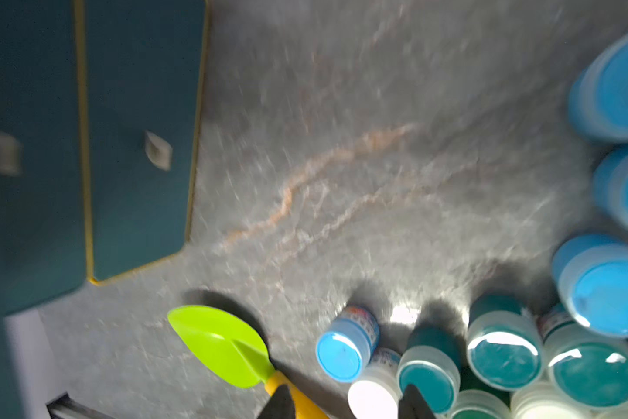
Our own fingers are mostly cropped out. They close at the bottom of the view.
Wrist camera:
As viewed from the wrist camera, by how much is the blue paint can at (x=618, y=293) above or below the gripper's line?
up by 17 millimetres
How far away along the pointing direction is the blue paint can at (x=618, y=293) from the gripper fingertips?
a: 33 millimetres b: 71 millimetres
a
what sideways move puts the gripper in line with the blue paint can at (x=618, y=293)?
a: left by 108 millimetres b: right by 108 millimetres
b
